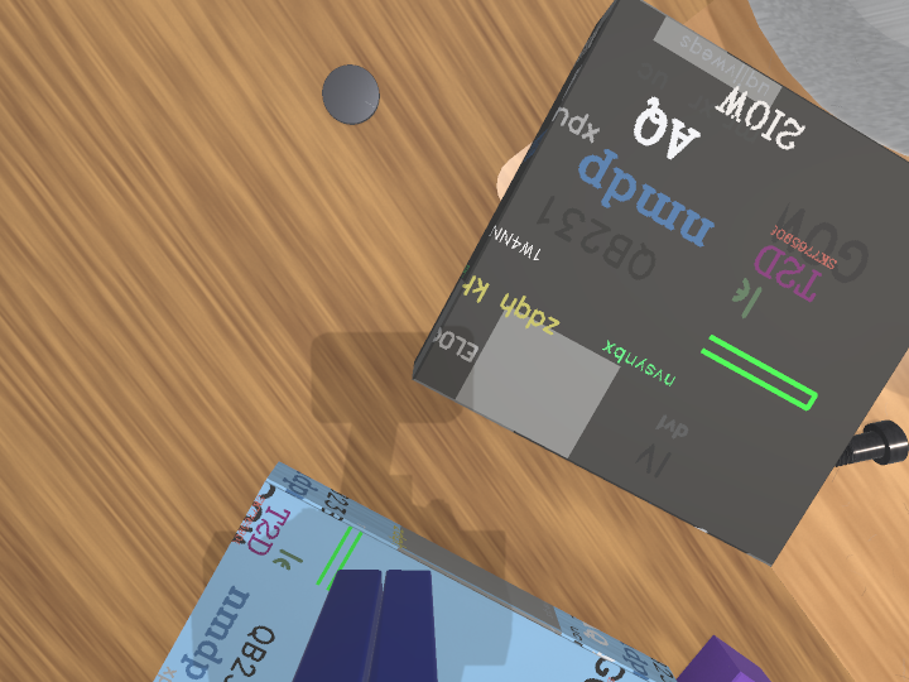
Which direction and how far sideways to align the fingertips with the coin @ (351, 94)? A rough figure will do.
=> Left by 21 millimeters
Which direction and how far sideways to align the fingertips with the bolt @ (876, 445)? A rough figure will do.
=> Right by 166 millimeters
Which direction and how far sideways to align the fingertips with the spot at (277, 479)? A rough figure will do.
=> Left by 47 millimeters
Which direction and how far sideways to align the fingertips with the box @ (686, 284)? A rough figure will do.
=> Right by 86 millimeters
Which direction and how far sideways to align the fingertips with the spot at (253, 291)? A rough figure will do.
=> Left by 57 millimeters
